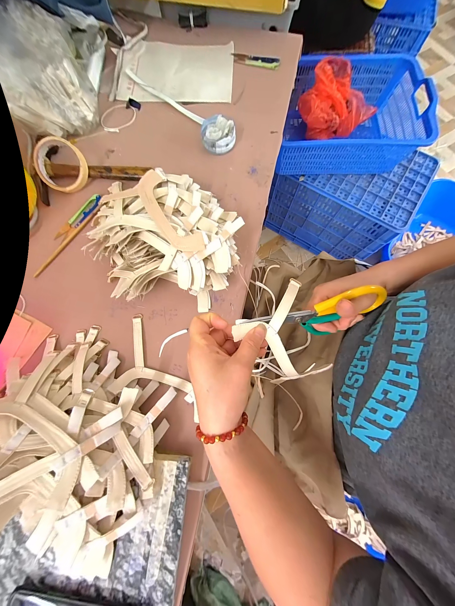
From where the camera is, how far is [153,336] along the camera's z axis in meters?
0.349

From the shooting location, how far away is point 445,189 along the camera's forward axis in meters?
1.015

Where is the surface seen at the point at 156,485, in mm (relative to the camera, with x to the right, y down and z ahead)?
(-95, 244, 270)

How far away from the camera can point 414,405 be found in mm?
181

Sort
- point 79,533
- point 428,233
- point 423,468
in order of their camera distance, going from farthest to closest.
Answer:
point 428,233 > point 79,533 > point 423,468

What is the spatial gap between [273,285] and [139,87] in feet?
1.838

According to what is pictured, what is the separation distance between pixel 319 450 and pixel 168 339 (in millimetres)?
299

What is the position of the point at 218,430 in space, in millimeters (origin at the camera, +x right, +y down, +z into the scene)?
(-8, 116, 184)

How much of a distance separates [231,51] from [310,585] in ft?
3.061

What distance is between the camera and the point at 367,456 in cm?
20.2

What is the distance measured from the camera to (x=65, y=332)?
0.349 m

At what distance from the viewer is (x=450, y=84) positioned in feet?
4.401

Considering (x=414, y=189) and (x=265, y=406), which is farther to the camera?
(x=414, y=189)

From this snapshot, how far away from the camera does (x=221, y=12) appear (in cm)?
47.5

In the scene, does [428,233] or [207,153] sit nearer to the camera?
[207,153]

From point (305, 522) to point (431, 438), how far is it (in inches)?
5.77

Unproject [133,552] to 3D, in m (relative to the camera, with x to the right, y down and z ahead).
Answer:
(-0.119, 0.315, 0.255)

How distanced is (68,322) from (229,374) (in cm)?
32.5

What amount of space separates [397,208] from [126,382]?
105.2cm

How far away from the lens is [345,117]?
0.740 meters

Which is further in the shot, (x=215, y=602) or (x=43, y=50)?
(x=215, y=602)

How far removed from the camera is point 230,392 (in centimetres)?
18.9

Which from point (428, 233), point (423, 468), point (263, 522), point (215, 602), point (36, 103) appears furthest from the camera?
point (428, 233)
